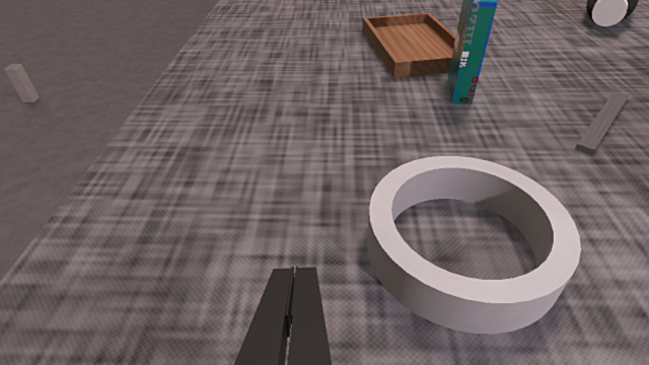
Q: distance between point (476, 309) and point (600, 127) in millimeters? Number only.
208
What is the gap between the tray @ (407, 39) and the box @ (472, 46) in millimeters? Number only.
10
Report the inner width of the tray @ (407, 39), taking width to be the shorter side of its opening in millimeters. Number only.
70
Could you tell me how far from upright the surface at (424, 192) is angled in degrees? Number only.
0
